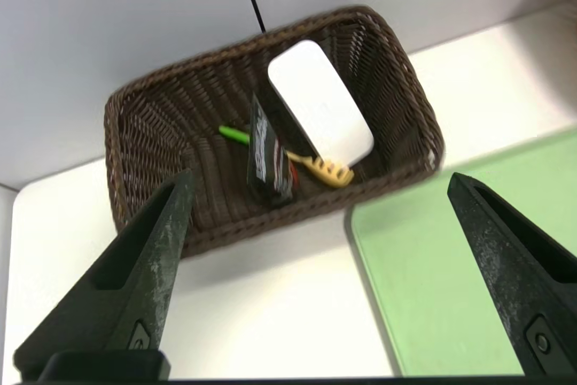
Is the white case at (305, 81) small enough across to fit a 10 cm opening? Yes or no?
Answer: Yes.
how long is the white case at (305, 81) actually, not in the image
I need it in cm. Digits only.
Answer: 13.7
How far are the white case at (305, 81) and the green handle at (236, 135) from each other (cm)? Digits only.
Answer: 11.5
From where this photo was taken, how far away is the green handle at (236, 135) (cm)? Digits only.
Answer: 41.8
